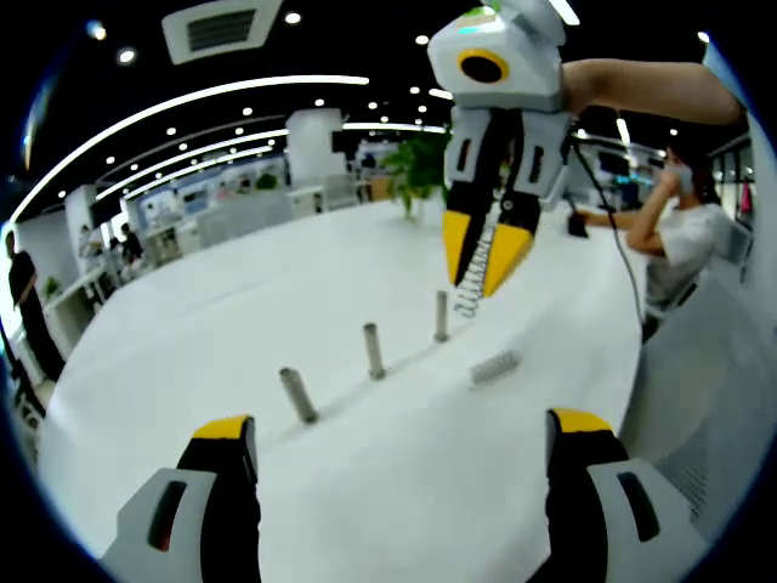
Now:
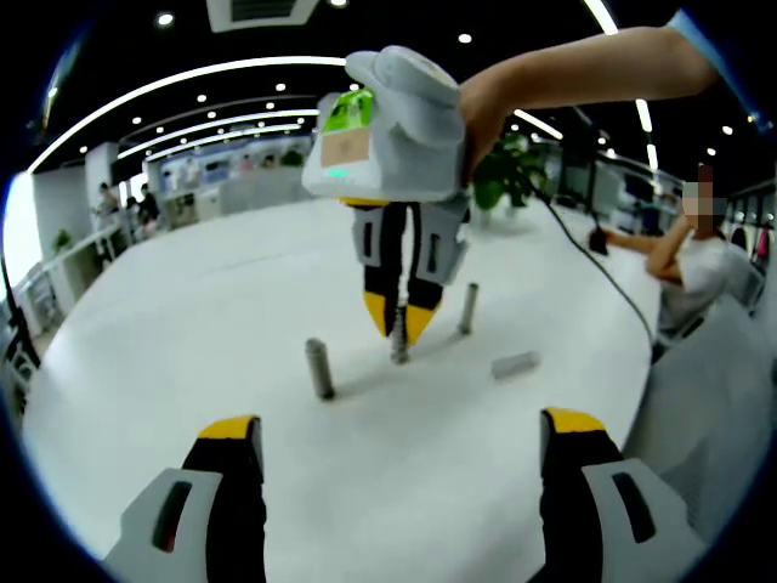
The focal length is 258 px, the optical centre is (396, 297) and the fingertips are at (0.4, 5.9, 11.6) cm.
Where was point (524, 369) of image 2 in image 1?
[505, 370]
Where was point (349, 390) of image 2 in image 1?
[329, 411]
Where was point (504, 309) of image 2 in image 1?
[479, 311]
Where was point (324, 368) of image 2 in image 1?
[302, 393]
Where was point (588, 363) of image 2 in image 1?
[574, 355]
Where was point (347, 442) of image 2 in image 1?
[333, 460]
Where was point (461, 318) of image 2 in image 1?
[435, 327]
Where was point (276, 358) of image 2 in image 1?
[259, 387]
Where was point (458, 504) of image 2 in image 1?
[447, 513]
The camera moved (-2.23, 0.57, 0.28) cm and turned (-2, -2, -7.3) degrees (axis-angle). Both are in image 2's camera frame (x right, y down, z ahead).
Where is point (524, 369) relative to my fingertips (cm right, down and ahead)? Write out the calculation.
Same point in image 1: (505, 370)
Lens distortion: too large to triangulate
Depth ≈ 22.6 cm
Right of the camera ≈ 12.6 cm
Down from the camera ≈ 7.1 cm
From the fingertips = (right, down, depth) − fingertips = (12.6, 7.1, 22.6) − (0.4, 5.9, 11.6) = (12.2, 1.2, 11.0) cm
Between the fingers? no
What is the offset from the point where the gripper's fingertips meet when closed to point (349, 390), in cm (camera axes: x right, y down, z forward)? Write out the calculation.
Same point in image 1: (329, 411)
Lens distortion: too large to triangulate
Depth ≈ 20.7 cm
Right of the camera ≈ -4.0 cm
Down from the camera ≈ 7.9 cm
From the fingertips = (right, down, depth) − fingertips = (-4.0, 7.9, 20.7) − (0.4, 5.9, 11.6) = (-4.4, 2.0, 9.1) cm
Between the fingers? no
